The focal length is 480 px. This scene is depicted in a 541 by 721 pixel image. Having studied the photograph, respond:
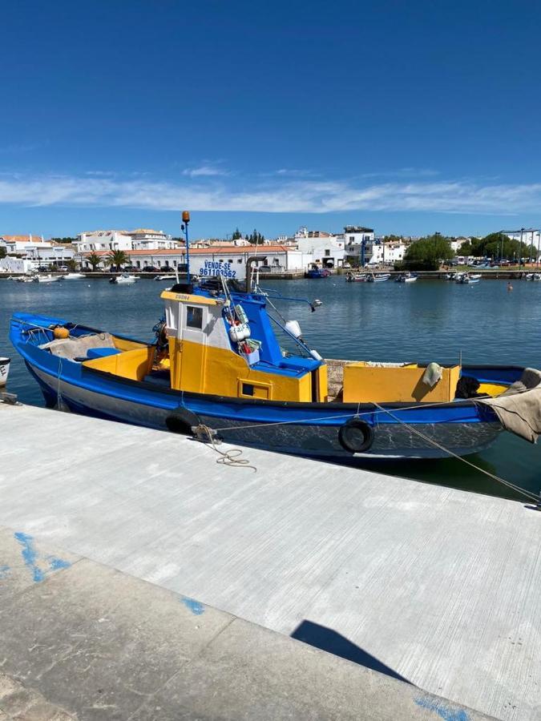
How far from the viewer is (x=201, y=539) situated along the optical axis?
182 inches

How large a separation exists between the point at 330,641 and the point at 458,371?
6137mm

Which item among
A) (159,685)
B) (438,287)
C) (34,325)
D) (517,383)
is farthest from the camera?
(438,287)

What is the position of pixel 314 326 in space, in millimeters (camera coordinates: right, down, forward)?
(2892, -2234, 31766)

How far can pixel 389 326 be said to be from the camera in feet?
103

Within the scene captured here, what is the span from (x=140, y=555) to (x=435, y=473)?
20.7 feet

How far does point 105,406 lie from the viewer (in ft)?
33.4

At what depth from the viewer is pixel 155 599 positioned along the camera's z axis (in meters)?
3.45

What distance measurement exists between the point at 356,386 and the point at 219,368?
2567mm

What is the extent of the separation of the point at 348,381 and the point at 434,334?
20643 millimetres

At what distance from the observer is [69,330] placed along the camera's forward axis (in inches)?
578

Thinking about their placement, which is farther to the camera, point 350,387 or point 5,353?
point 5,353

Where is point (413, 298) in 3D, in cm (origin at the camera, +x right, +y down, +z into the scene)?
(1540, -671, 5228)

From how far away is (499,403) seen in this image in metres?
7.37

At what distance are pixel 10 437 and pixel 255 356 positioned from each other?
4253 mm

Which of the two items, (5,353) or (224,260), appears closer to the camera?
(224,260)

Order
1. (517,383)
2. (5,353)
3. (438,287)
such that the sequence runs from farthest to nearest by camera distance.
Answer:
(438,287) → (5,353) → (517,383)

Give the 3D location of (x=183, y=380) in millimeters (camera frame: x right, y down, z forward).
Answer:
(-1701, 402, 9516)

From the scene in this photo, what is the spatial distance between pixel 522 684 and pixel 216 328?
6972 mm

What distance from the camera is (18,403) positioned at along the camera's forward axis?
374 inches

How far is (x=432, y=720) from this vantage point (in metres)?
2.37

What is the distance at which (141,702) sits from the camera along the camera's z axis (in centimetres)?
257
